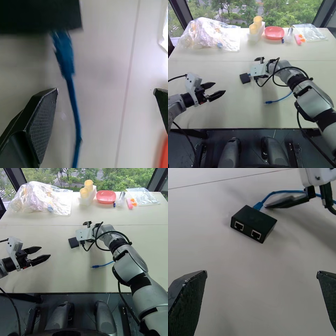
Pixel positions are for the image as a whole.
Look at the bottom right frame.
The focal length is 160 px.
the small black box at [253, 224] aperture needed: 5.5 centimeters
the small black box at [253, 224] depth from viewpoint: 21.8 centimeters
